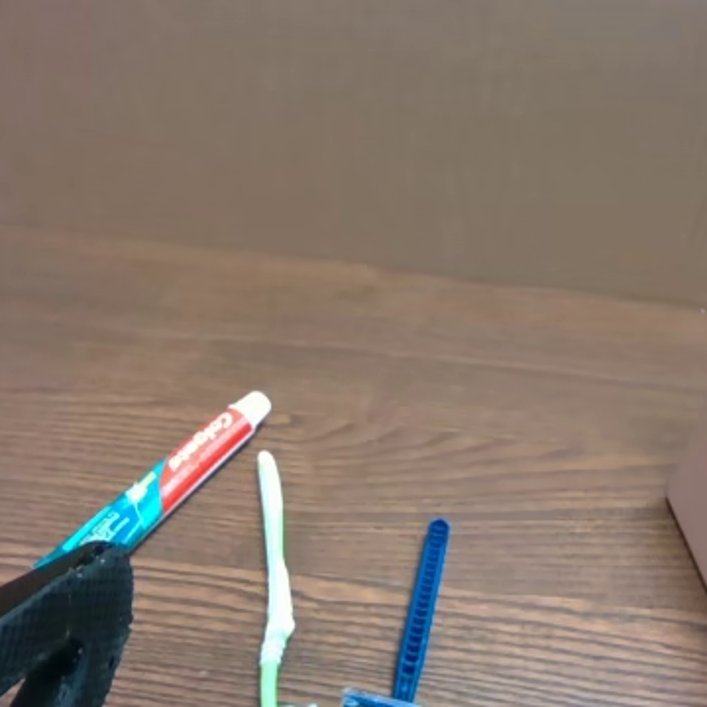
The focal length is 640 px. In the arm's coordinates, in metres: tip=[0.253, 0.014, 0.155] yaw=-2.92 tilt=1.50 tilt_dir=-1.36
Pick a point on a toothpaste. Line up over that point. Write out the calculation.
Toothpaste: at (130, 517)
Where the gripper would land: below the picture
Gap right in the picture ≈ -0.123 m
Gap up in the picture ≈ 0.154 m
Picture right, in the arm's axes = (cos(yaw), sin(yaw)) = (cos(-2.92), sin(-2.92)) = (-0.976, -0.220)
Picture up, in the arm's axes = (-sin(yaw), cos(yaw)) = (0.220, -0.976)
Move = gap right × picture right + gap up × picture up = -0.123 × (-0.976, -0.220) + 0.154 × (0.220, -0.976) = (0.154, -0.123) m
Goal = tip + move = (0.253, 0.014) + (0.154, -0.123) = (0.407, -0.109) m
Length of the move = √(0.154² + (-0.123)²) = 0.197 m
Lined up before moving (within 0.02 m)? 0.197 ≥ 0.02, so no
